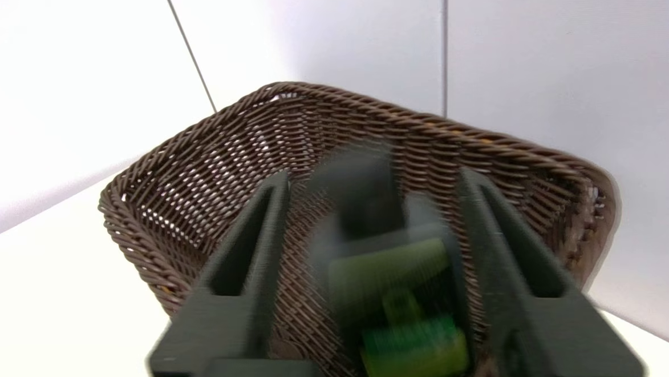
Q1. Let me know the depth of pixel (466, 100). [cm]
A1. 24.0 centimeters

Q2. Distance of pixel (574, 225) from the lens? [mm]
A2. 175 millimeters

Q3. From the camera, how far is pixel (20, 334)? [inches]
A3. 12.2 inches

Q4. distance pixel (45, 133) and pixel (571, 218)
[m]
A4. 0.548 meters

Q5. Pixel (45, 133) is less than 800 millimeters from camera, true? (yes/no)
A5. yes

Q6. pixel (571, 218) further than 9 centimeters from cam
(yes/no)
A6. yes

